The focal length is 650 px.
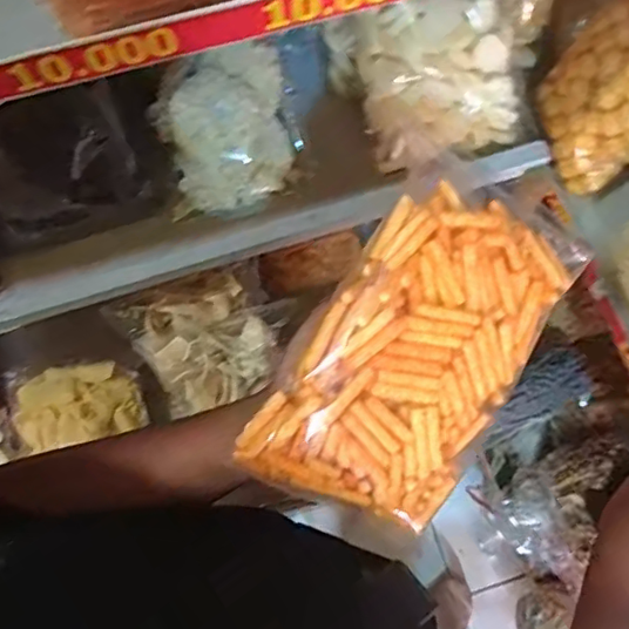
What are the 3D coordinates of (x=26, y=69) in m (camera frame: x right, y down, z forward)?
(-0.154, -0.131, 0.349)

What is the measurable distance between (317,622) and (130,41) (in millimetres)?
489

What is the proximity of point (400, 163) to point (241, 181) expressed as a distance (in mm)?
166

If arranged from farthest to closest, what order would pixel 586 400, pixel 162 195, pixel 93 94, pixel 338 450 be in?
pixel 586 400
pixel 162 195
pixel 93 94
pixel 338 450

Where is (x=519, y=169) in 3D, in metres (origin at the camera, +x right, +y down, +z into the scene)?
(0.216, -0.153, 0.691)

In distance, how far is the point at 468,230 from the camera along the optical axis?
1.402 feet

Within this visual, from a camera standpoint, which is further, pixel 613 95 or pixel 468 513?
pixel 468 513

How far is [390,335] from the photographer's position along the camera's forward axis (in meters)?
0.41

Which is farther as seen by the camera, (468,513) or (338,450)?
(468,513)

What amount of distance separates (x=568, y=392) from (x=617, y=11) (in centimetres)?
48.3

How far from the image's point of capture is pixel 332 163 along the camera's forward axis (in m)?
0.69

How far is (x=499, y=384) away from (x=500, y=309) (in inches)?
1.96

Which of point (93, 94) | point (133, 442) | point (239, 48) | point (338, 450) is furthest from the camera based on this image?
point (239, 48)

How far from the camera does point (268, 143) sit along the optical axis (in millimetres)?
664

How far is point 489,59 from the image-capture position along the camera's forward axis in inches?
24.38

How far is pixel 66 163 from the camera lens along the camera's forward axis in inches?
22.70

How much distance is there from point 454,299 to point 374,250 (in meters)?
0.06

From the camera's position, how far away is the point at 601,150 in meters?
0.64

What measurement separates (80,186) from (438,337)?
36.7 centimetres

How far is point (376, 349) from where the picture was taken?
0.41 meters

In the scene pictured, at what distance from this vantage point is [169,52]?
14.36 inches

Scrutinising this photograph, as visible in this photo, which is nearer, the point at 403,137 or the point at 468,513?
the point at 403,137

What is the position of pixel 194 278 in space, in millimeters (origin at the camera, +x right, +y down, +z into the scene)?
(-144, -43, 783)
